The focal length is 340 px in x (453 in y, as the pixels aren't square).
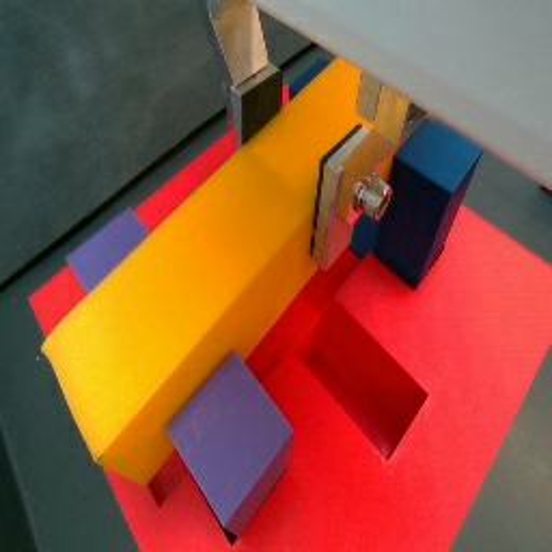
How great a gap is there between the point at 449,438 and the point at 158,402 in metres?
0.131

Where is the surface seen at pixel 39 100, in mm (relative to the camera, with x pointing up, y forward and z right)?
(114, 286, -196)

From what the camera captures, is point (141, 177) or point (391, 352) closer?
point (391, 352)

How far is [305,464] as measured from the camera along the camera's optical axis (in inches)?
6.06

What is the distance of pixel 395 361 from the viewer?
0.174 m

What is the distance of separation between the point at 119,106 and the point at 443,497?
1.097 ft

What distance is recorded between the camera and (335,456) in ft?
0.508

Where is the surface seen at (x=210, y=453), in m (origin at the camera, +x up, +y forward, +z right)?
(-0.042, 0.107, -0.019)

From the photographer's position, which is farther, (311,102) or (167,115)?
(167,115)

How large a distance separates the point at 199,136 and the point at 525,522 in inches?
13.63

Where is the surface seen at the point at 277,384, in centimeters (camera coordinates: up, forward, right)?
(-4.1, 17.3, 0.4)

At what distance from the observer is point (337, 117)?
13.9 centimetres

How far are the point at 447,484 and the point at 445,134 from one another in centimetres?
12.2

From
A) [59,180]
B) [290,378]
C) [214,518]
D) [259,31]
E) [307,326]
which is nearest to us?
[259,31]

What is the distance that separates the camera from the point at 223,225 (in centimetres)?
11.8

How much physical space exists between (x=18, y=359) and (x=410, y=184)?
285 mm

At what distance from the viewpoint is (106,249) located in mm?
137

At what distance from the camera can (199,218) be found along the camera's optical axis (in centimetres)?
11.9

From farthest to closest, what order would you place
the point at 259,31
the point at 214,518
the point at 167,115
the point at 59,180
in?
1. the point at 167,115
2. the point at 59,180
3. the point at 214,518
4. the point at 259,31

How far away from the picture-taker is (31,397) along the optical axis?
0.237m

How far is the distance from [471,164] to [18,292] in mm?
333

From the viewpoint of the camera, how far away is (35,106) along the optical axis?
28.5 centimetres
